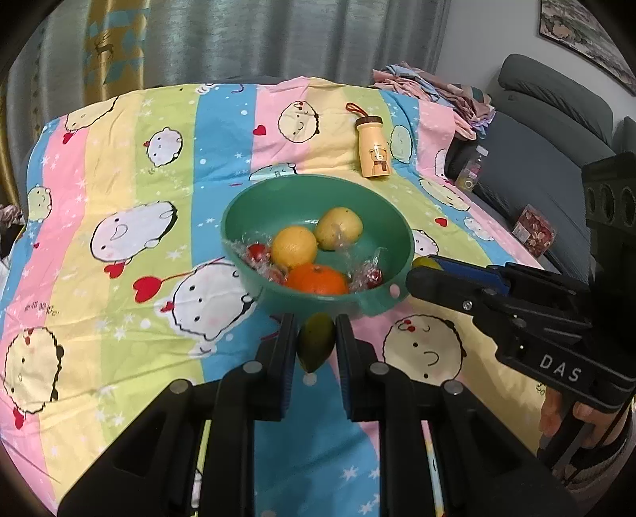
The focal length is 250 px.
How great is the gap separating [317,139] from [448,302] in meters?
0.47

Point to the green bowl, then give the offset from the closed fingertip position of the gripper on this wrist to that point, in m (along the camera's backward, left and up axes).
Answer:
(247, 222), offset (-0.152, 0.086, 0.080)

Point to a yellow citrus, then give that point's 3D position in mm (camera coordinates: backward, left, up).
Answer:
[294,245], at (-265, 27, 15)

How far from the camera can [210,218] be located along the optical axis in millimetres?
349

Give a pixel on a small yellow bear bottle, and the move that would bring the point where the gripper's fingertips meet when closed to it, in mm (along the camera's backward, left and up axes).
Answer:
[373, 149], offset (-346, -116, 272)

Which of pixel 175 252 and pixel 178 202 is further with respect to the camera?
pixel 178 202

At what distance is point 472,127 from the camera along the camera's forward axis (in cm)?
56.9

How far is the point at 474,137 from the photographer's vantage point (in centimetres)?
54.7

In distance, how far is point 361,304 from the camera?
0.19 meters

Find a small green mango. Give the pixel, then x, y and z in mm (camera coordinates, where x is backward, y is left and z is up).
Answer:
(315, 345), at (-109, 2, -40)

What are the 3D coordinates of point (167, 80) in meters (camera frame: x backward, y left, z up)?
(-0.519, 0.500, 0.594)

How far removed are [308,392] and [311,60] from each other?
106.4 centimetres

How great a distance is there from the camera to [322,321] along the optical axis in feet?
0.38

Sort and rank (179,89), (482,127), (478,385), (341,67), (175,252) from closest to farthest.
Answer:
(478,385) < (175,252) < (179,89) < (482,127) < (341,67)

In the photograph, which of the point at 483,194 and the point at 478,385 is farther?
the point at 483,194

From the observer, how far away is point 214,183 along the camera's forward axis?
0.44 m

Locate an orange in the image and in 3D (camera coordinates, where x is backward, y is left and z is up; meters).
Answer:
(315, 279), at (-0.223, 0.003, -0.018)

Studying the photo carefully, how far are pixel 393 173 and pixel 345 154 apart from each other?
13.6 cm

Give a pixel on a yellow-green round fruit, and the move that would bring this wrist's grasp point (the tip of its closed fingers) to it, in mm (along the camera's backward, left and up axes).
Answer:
(338, 227), offset (-173, -25, 75)

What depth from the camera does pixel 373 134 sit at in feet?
1.55

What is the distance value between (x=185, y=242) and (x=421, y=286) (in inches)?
12.02

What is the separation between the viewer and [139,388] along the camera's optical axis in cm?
15.9

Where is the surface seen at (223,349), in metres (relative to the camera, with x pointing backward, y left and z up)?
(-0.210, 0.091, -0.085)
